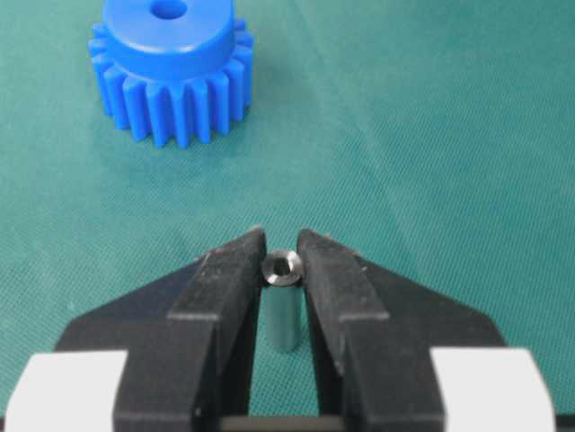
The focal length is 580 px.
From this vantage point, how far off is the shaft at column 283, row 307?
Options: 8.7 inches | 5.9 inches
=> 5.9 inches
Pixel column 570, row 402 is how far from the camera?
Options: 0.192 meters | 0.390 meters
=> 0.192 meters
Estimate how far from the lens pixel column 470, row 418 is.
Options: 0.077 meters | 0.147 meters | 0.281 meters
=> 0.077 meters
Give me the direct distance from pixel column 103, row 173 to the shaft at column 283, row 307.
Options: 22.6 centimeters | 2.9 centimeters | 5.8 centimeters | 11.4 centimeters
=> 11.4 centimeters
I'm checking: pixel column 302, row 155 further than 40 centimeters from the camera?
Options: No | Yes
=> No
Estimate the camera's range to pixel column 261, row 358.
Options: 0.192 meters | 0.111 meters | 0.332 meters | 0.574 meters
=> 0.192 meters
